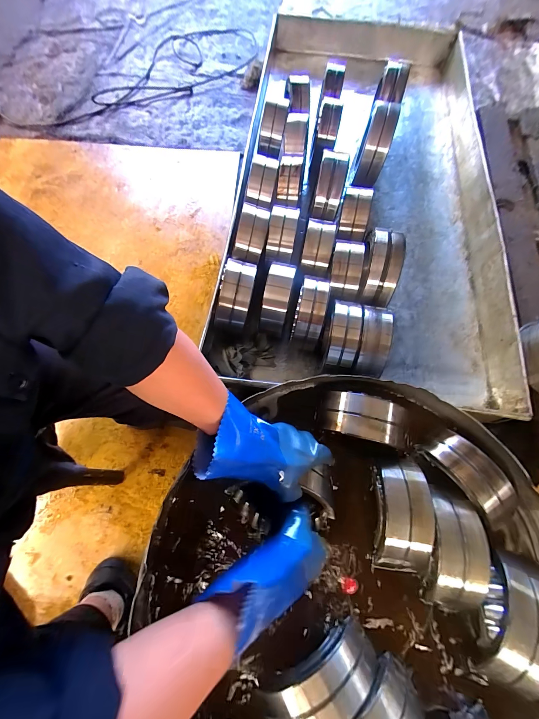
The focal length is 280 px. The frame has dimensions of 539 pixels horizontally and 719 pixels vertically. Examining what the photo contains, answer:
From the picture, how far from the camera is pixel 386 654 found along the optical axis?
14.31 inches

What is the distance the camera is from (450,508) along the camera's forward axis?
426 millimetres

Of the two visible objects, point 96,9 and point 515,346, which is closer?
point 515,346

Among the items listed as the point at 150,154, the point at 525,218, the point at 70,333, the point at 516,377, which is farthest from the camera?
the point at 150,154

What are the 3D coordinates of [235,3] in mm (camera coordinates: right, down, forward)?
(-186, -1888, 1501)

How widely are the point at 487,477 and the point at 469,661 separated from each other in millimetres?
233

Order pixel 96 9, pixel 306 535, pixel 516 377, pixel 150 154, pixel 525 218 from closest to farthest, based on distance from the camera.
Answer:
1. pixel 306 535
2. pixel 516 377
3. pixel 525 218
4. pixel 150 154
5. pixel 96 9

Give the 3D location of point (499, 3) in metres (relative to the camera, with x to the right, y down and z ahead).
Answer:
(0.955, -1.480, 1.225)

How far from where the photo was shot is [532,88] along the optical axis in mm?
1091

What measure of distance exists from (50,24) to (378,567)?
2.56 meters

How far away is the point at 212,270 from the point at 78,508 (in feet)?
2.43

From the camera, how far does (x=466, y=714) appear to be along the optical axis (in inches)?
13.64

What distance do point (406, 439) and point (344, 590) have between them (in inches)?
9.28

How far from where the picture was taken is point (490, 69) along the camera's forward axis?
108.7 centimetres

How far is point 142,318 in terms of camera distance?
9.46 inches

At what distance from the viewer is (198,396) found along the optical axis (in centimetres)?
30.6

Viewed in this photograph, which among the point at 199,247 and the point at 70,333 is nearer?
the point at 70,333

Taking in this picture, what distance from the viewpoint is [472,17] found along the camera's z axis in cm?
112.1

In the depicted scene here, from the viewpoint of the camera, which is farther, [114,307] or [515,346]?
[515,346]

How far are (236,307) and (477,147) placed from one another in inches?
32.33

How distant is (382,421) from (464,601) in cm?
25.7

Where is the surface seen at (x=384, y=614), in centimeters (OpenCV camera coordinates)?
(15.5, 35.0, 38.2)

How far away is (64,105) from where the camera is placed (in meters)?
1.14
